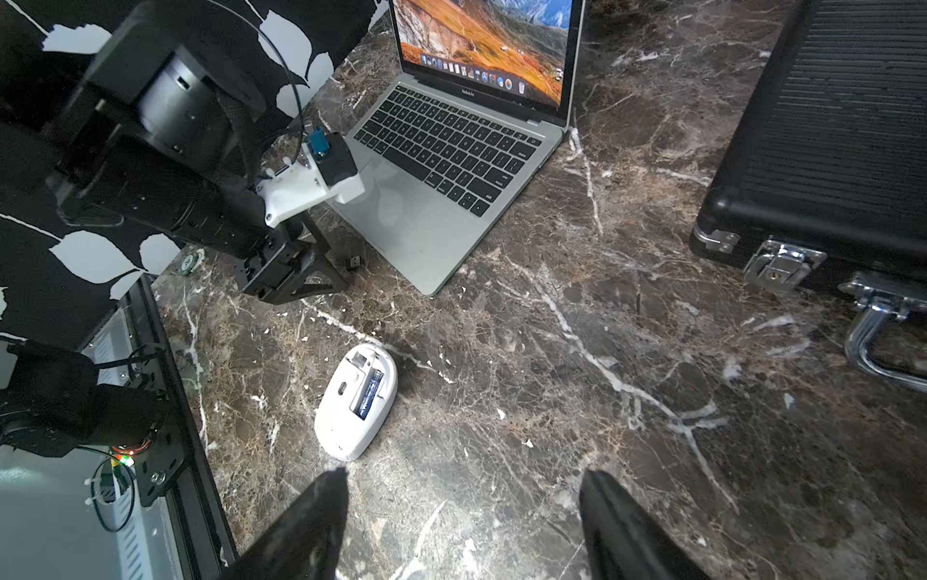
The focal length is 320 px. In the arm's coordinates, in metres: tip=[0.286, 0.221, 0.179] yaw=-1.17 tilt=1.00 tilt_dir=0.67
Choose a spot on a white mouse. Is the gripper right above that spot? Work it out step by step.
White mouse: at (358, 401)
Spot straight below the gripper: (549, 483)
Offset right in the picture ~ -0.154 m
Offset up in the picture ~ 0.058 m
Picture right, in the arm's axes = (cos(yaw), sin(yaw)) = (cos(-1.17), sin(-1.17)) = (0.390, -0.921)
Picture up, in the arm's axes = (-sin(yaw), cos(yaw)) = (0.921, 0.390)
Move = offset right * picture right + offset up * picture up = -0.154 * (0.390, -0.921) + 0.058 * (0.921, 0.390) = (-0.007, 0.164) m
Goal = tip + move = (0.286, 0.221) + (-0.007, 0.164) = (0.279, 0.385) m
Length of the move = sqrt((-0.007)**2 + 0.164**2) = 0.164 m
Lined up (within 0.02 m)? 0.164 >= 0.02, so no
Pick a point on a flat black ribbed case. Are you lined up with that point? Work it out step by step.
Flat black ribbed case: at (828, 125)
Spot straight below the gripper: (549, 483)
Offset right in the picture ~ 0.191 m
Offset up in the picture ~ 0.174 m
Picture right, in the arm's axes = (cos(yaw), sin(yaw)) = (cos(-1.17), sin(-1.17)) = (0.390, -0.921)
Picture up, in the arm's axes = (-sin(yaw), cos(yaw)) = (0.921, 0.390)
Move = offset right * picture right + offset up * picture up = 0.191 * (0.390, -0.921) + 0.174 * (0.921, 0.390) = (0.235, -0.108) m
Goal = tip + move = (0.286, 0.221) + (0.235, -0.108) = (0.521, 0.113) m
Length of the move = sqrt(0.235**2 + (-0.108)**2) = 0.259 m
Lined up (within 0.02 m)? 0.259 >= 0.02, so no
